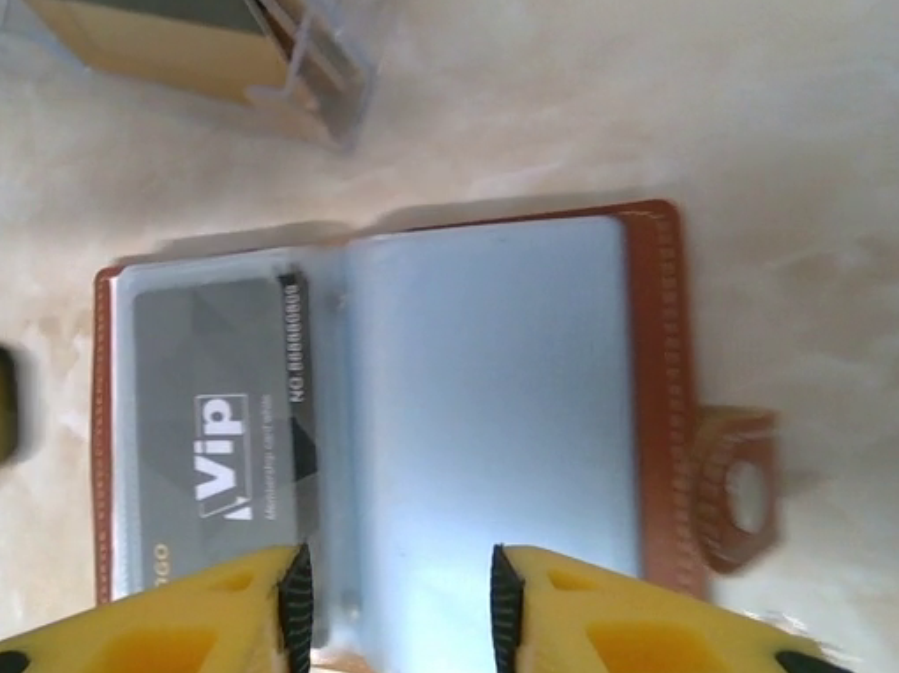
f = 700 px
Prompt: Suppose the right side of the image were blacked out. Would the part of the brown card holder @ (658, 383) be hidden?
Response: yes

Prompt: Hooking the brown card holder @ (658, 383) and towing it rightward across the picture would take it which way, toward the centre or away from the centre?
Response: away from the centre

